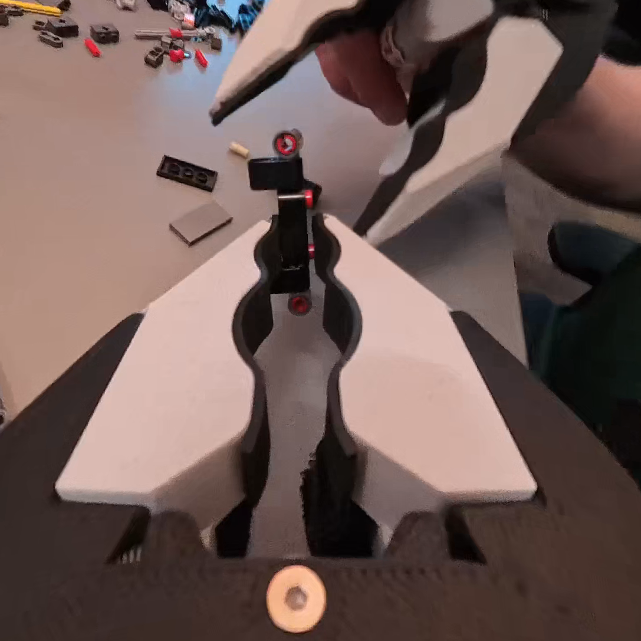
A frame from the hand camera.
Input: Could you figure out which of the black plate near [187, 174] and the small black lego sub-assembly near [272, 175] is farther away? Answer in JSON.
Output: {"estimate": "black plate"}
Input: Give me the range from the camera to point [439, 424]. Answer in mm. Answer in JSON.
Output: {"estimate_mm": 75}
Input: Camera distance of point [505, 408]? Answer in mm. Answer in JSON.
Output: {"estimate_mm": 78}
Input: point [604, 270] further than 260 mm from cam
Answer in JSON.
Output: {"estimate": true}
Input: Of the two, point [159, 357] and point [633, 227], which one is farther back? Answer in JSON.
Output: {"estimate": "point [633, 227]"}
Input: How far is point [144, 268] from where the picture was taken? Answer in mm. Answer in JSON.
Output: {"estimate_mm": 221}
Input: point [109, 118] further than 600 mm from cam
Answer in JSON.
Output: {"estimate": false}
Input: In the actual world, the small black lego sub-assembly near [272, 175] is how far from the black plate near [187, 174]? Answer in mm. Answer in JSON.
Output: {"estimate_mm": 155}
